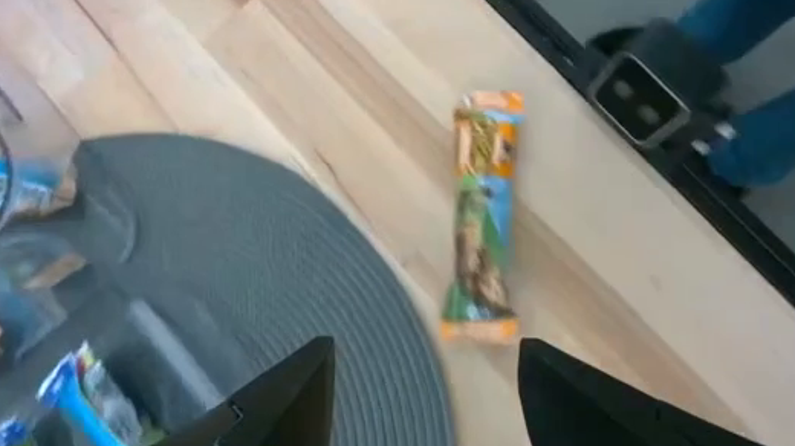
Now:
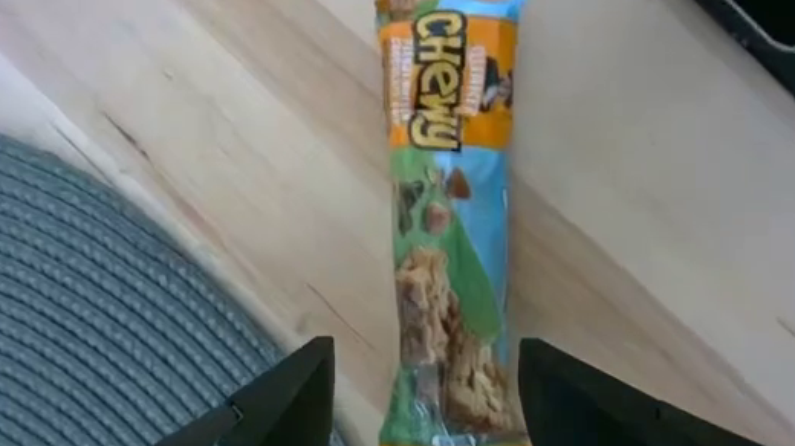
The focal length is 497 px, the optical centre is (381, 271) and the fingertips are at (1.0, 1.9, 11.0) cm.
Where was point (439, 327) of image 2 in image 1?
[475, 255]
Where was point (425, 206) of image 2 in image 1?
[472, 199]
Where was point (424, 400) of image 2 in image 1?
[465, 291]
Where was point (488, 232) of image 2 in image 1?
[500, 214]
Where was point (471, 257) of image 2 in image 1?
[492, 224]
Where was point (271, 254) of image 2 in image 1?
[390, 222]
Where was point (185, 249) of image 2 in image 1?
[348, 219]
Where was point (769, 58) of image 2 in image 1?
[641, 150]
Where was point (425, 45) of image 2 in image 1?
[475, 130]
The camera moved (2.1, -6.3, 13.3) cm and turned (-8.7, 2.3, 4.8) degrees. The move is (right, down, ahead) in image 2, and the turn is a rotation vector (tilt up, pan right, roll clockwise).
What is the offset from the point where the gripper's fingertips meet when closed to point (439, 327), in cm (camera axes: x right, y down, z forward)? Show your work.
Match in image 1: (475, 255)
Lens distortion: small
With the camera's turn undone = (475, 255) rotated by (8.7, -2.3, -4.8) degrees = (451, 172)
Shift in y = 172 - 327 = -155 px
Pixels from centre = 172 - 271 = -99 px
Depth = (focal length · move down - pixels from centre · move ahead) / shift = (497 · (-6.3) - (-99) · 13.3) / (-155) = (-3131.1 - (-1316.7)) / (-155) = -1814.4 / (-155) = 11.7 cm
Right of the camera = (x - centre x) · depth / focal length = (439 - 381) · 11.7 / 497 = 1.4 cm
Down from the camera = (y - centre y) · depth / focal length = (327 - 271) · 11.7 / 497 = 1.3 cm
Offset = (right, down, depth) - fingertips = (1.4, 1.3, 11.7) - (1.0, 1.9, 11.0) = (0.4, -0.6, 0.7) cm
Between the fingers? maybe
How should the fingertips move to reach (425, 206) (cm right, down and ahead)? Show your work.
Match in image 1: (472, 199)
Lens distortion: small
With the camera's turn undone = (472, 199) rotated by (8.7, -2.3, -4.8) degrees = (445, 114)
Shift in y = 114 - 206 = -92 px
Pixels from centre = 114 - 271 = -157 px
Depth = (focal length · move down - pixels from centre · move ahead) / shift = (497 · (-6.3) - (-157) · 13.3) / (-92) = (-3131.1 - (-2088.1)) / (-92) = -1043 / (-92) = 11.3 cm
Right of the camera = (x - centre x) · depth / focal length = (425 - 381) · 11.3 / 497 = 1.0 cm
Down from the camera = (y - centre y) · depth / focal length = (206 - 271) · 11.3 / 497 = -1.5 cm
Offset = (right, down, depth) - fingertips = (1.0, -1.5, 11.3) - (1.0, 1.9, 11.0) = (0.0, -3.4, 0.3) cm
Between the fingers? no
